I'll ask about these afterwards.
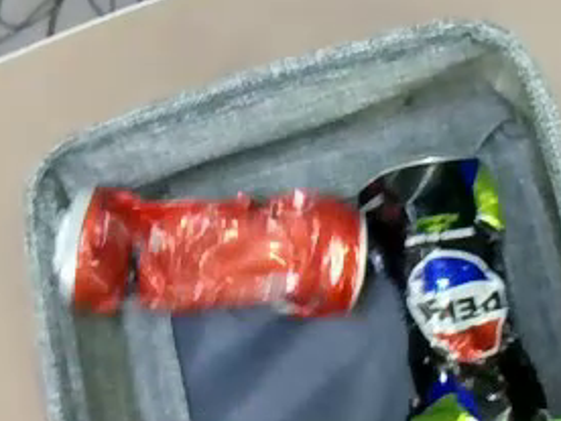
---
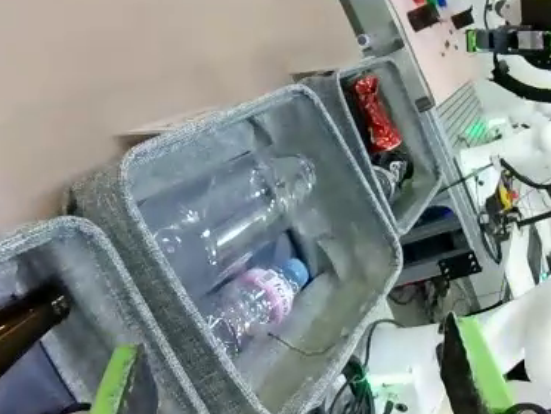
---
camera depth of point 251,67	64.3 cm
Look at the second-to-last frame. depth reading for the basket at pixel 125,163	33.0 cm
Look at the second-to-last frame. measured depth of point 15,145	41.9 cm
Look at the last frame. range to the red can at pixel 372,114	81.2 cm
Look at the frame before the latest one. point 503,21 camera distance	36.4 cm
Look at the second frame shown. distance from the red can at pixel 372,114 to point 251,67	24.8 cm
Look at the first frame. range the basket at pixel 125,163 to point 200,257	5.9 cm
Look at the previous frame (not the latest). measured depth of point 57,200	32.2 cm
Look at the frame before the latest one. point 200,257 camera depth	31.0 cm
